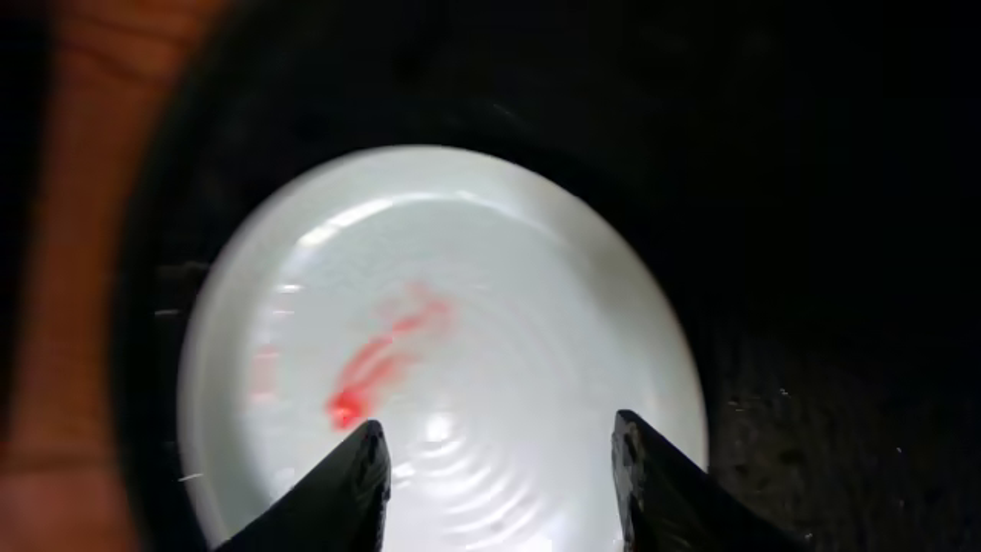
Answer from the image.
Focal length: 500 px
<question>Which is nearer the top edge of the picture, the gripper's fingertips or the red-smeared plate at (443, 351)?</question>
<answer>the red-smeared plate at (443, 351)</answer>
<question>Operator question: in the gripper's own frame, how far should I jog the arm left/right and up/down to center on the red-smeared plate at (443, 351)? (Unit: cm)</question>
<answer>left: 1.5; down: 2.7</answer>
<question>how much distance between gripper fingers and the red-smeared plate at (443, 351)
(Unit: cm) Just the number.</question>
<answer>8.2</answer>
